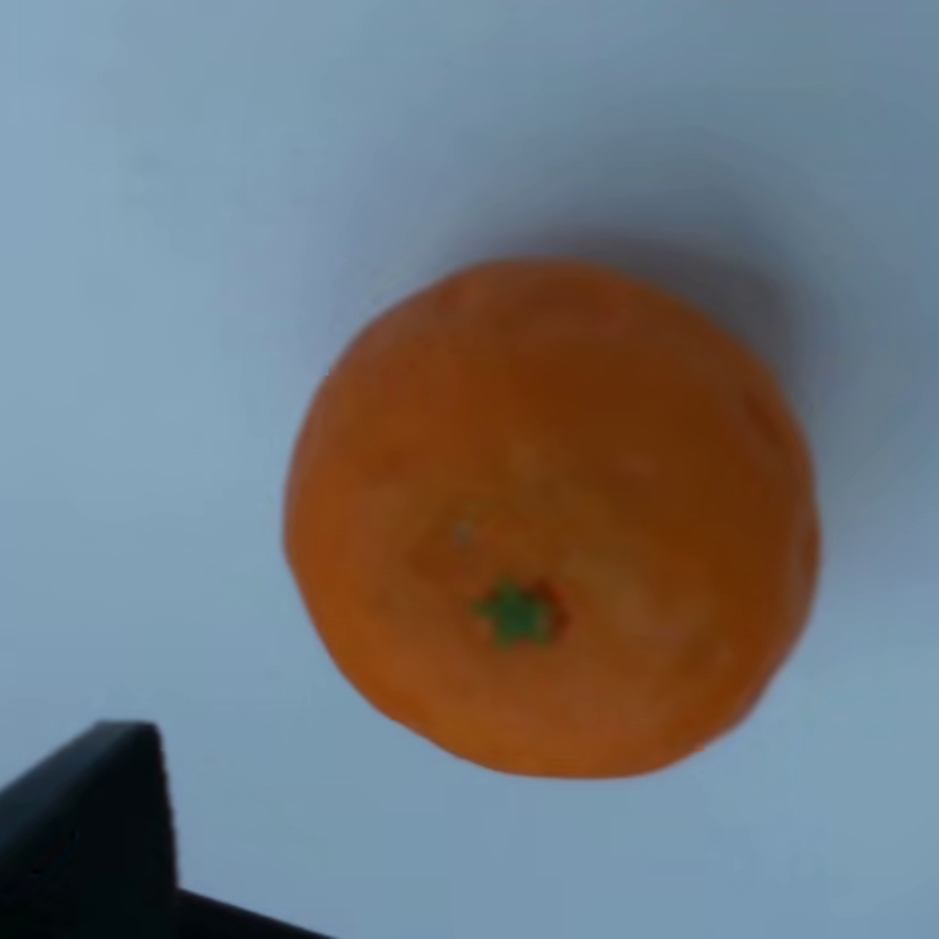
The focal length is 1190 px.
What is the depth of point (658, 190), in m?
0.182
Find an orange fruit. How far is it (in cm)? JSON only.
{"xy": [550, 521], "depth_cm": 14.7}
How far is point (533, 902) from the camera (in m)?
0.255
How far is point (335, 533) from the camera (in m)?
0.155
